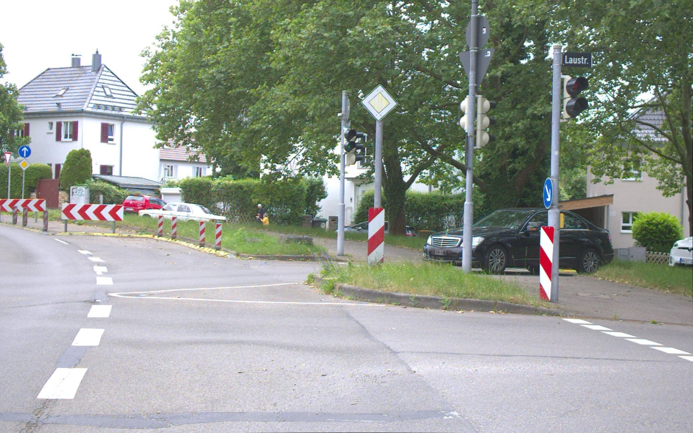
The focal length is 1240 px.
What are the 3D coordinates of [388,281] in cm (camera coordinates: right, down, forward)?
(62, 96, 1706)

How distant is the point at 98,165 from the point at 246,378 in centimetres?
6609

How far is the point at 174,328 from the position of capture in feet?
44.9

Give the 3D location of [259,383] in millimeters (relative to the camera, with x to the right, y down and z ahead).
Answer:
(-674, 1356, 9848)

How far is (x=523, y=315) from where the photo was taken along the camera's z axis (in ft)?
51.9

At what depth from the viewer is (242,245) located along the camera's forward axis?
29.6 meters

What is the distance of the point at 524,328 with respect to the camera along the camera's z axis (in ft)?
47.5

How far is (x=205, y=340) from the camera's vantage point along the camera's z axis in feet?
40.9

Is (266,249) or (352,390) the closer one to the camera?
(352,390)

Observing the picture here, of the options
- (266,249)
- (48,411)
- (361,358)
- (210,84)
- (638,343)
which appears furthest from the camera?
(210,84)

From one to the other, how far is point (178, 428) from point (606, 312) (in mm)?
9533

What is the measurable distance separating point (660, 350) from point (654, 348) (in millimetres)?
213

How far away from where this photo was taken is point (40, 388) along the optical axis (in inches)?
368

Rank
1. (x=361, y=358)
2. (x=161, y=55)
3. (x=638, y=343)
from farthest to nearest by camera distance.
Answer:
(x=161, y=55)
(x=638, y=343)
(x=361, y=358)

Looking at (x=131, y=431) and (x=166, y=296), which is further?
(x=166, y=296)

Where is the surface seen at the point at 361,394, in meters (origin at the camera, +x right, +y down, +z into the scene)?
(0.13, 1.37, 9.31)

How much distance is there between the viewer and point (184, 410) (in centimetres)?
853

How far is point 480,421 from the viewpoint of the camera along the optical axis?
8240 mm

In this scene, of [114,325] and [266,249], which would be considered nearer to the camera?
[114,325]

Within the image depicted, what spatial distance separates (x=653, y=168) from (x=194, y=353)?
45.8 m

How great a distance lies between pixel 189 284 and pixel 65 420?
461 inches

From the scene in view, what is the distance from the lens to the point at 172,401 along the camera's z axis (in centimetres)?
892

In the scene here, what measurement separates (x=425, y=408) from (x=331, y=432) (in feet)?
3.42
